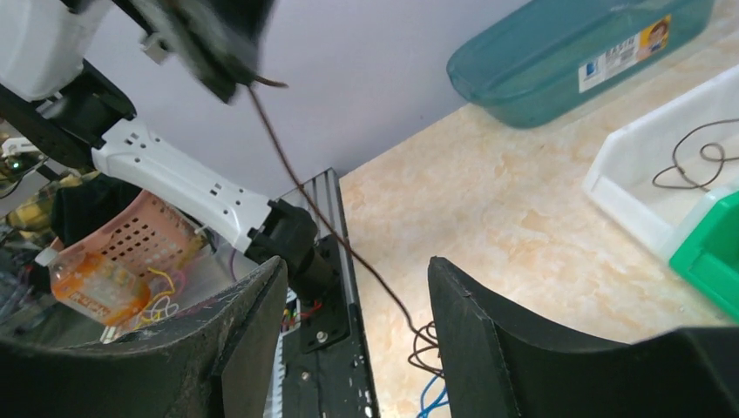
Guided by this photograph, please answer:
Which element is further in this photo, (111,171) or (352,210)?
(352,210)

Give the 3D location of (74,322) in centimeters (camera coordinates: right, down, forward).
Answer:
(-212.5, 79.9, 267.8)

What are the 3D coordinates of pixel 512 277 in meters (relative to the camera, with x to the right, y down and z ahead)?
(0.158, 0.073, 0.415)

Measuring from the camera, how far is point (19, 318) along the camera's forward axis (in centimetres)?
290.5

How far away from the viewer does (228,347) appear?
0.265 feet

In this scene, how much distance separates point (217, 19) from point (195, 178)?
14.69 inches

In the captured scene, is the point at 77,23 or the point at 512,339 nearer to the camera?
the point at 512,339

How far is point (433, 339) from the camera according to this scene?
416 millimetres

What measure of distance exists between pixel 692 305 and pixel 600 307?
6.7cm

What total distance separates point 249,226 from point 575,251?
1.194 feet

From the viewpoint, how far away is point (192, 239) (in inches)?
32.44

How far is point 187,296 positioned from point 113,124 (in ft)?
1.340

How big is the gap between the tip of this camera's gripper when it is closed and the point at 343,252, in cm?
44.2

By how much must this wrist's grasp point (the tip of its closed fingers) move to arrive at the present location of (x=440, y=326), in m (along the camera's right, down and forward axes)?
(0.027, 0.017, -0.027)

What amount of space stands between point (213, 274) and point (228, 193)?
341 mm

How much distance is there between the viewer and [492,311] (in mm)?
90

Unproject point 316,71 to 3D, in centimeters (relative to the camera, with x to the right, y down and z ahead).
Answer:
(-9.5, -25.1, 67.5)

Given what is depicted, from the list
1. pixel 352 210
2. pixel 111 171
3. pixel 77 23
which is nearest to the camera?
pixel 77 23

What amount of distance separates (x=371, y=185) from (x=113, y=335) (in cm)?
59.4

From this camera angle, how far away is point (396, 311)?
0.465 m

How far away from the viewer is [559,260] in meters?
0.400

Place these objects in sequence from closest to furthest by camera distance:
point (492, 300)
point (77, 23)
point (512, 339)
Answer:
1. point (512, 339)
2. point (492, 300)
3. point (77, 23)

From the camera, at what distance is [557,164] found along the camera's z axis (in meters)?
0.492

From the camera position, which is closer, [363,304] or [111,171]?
[111,171]

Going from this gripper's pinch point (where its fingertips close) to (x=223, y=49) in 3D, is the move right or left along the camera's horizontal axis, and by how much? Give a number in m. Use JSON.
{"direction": "left", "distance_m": 0.034}

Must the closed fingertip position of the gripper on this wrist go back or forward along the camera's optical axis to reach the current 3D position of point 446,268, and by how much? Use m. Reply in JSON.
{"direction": "back", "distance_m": 0.024}

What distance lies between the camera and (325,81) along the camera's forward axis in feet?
2.254
